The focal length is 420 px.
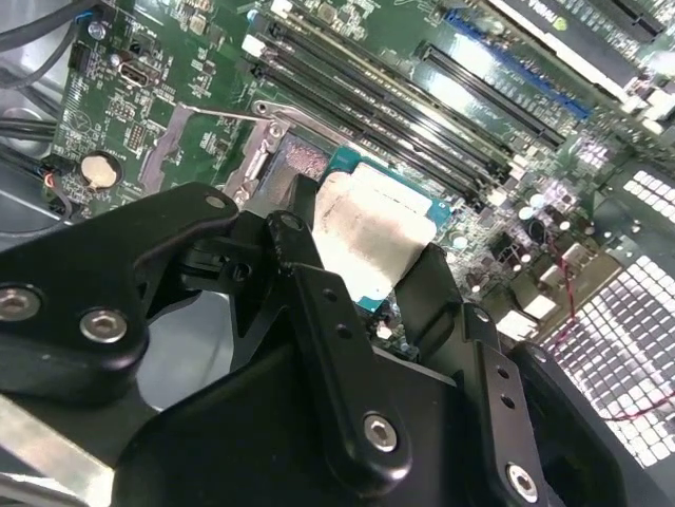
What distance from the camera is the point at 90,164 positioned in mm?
237

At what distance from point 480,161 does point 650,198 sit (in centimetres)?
8.5

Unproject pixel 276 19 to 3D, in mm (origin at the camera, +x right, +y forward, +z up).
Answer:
(-28, 194, 108)

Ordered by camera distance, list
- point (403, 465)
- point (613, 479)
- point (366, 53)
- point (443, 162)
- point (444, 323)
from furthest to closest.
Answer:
point (443, 162) → point (366, 53) → point (444, 323) → point (613, 479) → point (403, 465)

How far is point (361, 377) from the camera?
0.235 ft

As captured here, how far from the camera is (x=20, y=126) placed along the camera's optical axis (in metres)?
0.243

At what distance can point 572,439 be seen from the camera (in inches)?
3.74

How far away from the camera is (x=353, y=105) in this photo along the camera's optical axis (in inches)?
8.71

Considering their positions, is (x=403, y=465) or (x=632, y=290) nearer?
(x=403, y=465)

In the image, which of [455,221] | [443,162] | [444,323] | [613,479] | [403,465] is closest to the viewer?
[403,465]

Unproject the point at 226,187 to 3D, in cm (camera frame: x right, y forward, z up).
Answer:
(-6.3, 24.1, 3.6)

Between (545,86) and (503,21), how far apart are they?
90 mm

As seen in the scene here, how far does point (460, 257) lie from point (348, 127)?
111 millimetres

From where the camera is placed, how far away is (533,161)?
0.773ft

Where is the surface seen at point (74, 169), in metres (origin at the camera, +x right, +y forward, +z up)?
(-0.155, 0.245, 0.048)

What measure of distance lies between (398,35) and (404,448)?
197 mm

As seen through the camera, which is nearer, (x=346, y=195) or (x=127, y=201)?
(x=346, y=195)

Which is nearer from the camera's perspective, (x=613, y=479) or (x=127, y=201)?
(x=613, y=479)

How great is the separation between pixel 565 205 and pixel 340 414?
236 millimetres

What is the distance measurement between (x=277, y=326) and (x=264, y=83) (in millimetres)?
165

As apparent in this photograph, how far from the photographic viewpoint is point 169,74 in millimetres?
217

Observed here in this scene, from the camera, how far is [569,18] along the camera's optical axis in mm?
139

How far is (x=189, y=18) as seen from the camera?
204 millimetres
